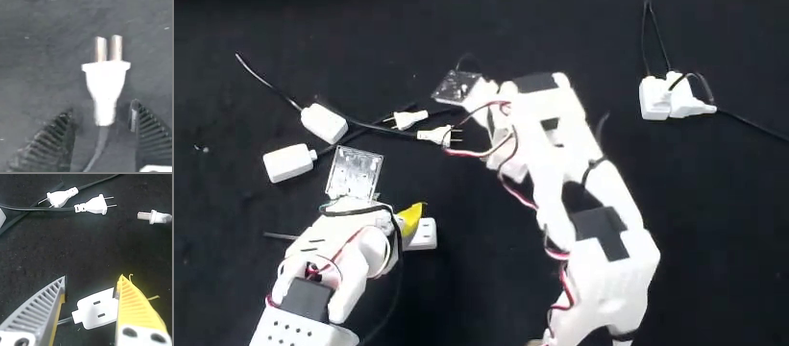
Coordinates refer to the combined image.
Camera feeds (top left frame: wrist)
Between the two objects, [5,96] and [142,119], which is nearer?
[142,119]

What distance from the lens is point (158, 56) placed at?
0.120 meters

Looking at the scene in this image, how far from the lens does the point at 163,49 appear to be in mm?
118

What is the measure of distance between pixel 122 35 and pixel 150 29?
0.016 m

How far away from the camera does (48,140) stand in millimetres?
96

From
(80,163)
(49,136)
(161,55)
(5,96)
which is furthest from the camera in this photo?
(80,163)

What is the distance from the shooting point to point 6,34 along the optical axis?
121 mm

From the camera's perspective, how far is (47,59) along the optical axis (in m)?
0.126

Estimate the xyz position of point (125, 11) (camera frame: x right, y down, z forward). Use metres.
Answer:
(0.021, -0.040, 0.110)

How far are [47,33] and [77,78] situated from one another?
3.2 cm

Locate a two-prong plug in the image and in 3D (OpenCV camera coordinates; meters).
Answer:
[106,82], at (0.011, -0.002, 0.117)

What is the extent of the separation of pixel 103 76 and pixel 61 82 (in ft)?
0.101

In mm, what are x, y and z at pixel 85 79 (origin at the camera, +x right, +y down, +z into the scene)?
(0, -4, 131)

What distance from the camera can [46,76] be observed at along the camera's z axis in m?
0.132

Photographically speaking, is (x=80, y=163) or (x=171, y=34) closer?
(x=171, y=34)

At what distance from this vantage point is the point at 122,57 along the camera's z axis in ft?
0.401

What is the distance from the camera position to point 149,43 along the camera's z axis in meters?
0.117
